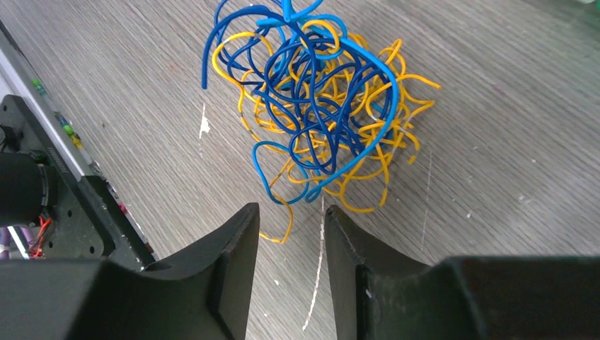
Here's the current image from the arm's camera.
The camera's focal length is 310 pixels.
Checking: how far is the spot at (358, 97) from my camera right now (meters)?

Close to 0.157 meters.

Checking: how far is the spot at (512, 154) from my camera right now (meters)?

Close to 0.138 meters.

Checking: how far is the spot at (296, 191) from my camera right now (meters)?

Close to 0.182 meters.

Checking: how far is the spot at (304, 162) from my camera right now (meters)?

Close to 0.171 meters.

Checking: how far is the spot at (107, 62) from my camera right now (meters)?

Close to 0.250 meters.

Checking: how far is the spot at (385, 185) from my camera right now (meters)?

Close to 0.161 meters.

